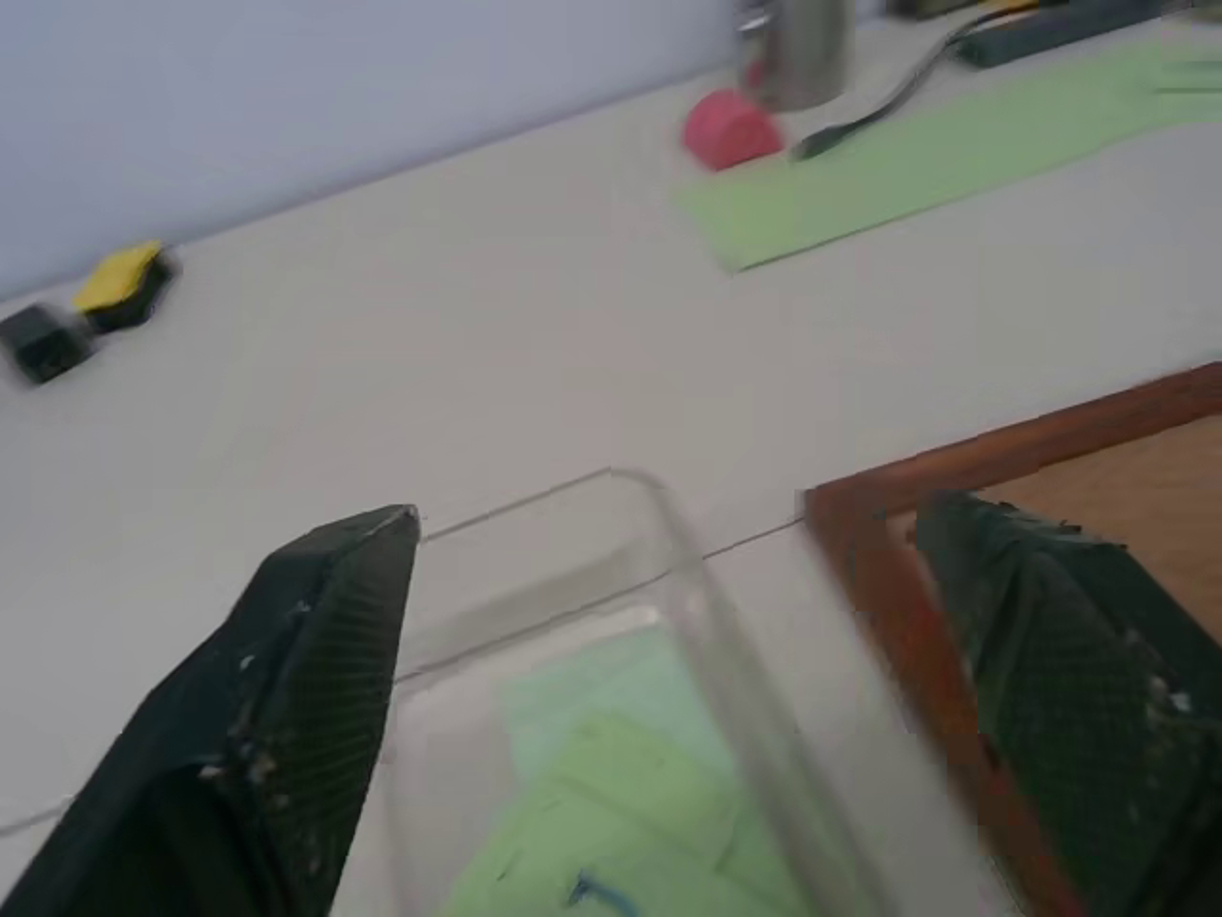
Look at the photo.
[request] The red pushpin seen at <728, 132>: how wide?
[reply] 5.5 centimeters.
